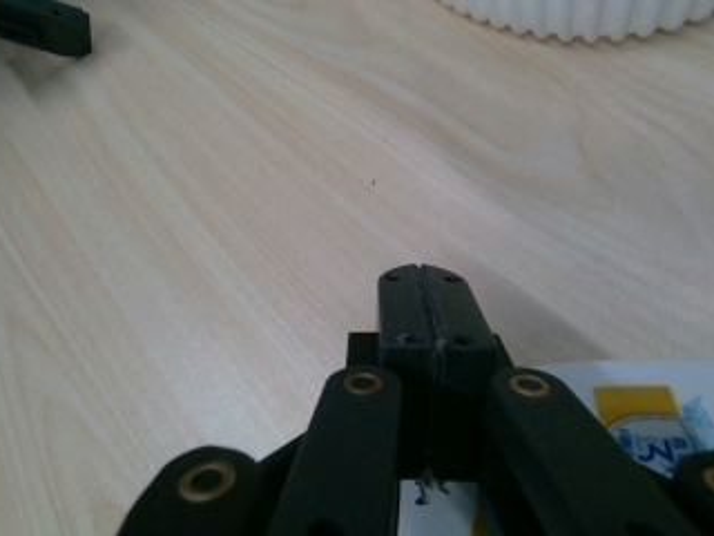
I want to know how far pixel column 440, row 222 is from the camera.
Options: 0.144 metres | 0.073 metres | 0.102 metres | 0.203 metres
0.144 metres
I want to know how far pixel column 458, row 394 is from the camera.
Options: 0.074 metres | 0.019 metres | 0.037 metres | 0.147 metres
0.074 metres
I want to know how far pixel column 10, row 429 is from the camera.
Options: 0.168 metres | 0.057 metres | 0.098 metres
0.168 metres
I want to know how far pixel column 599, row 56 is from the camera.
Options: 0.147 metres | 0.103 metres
0.147 metres
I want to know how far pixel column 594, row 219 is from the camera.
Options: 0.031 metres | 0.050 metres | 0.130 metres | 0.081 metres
0.130 metres
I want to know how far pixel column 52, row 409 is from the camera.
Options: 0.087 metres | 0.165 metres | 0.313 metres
0.165 metres
